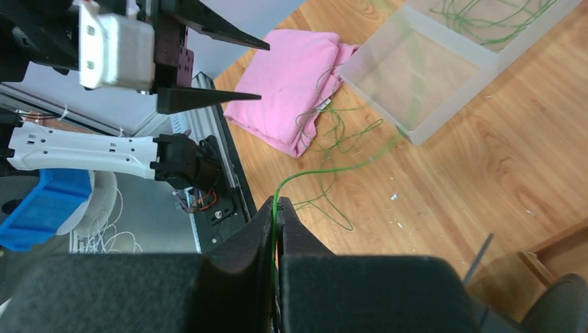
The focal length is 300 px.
please estimate depth for pixel (548, 81)
38.5 centimetres, roughly.
Estimate how far from the lens pixel (434, 146) is.
The depth is 43.3 centimetres.
how far is it pixel (134, 160) to pixel (434, 146)
Estimated: 46.9 centimetres.
Pixel (542, 49): more than 20 centimetres from the lens or not? Answer yes or no.
yes
Okay, pixel (521, 223) versus pixel (209, 109): which one's closer to the camera?
Pixel (521, 223) is nearer.
Checking: how far is pixel (134, 160) from my camera right now?
About 48.7 centimetres from the camera.
What is the distance between the camera and pixel (326, 136)?
It's roughly 53.2 centimetres from the lens.
